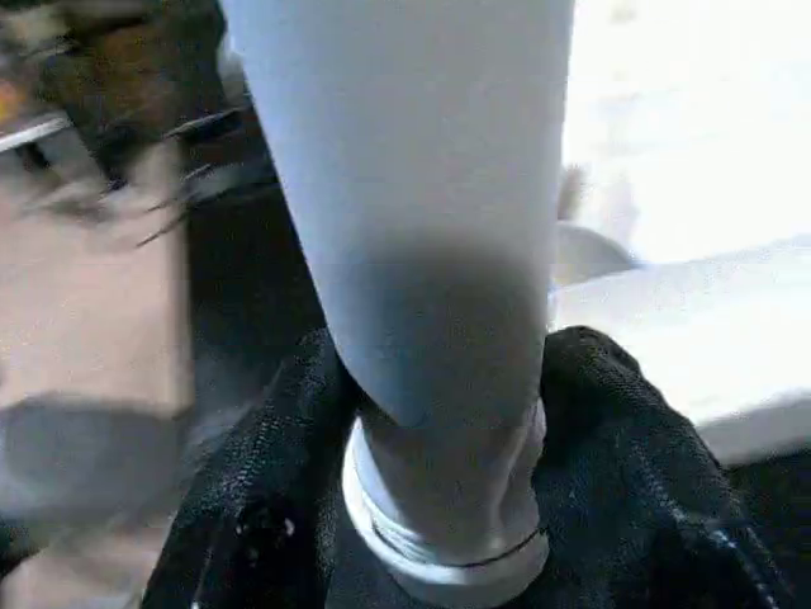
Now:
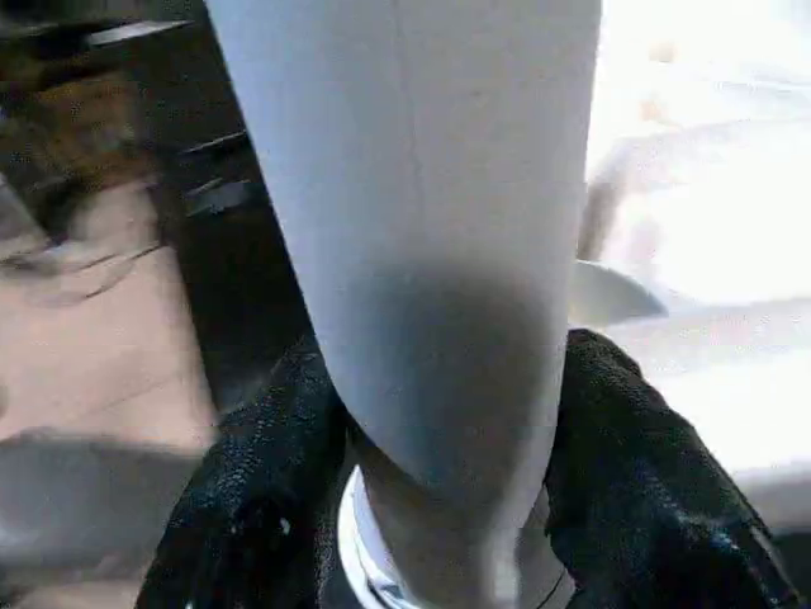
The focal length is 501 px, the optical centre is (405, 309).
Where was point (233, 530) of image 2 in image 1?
on the gripper
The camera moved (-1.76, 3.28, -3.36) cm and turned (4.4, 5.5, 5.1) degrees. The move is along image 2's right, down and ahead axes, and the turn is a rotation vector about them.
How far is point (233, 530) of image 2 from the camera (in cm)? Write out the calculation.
In image 1: it moves with the camera, so can't triangulate
Estimated depth ~ 5.7 cm
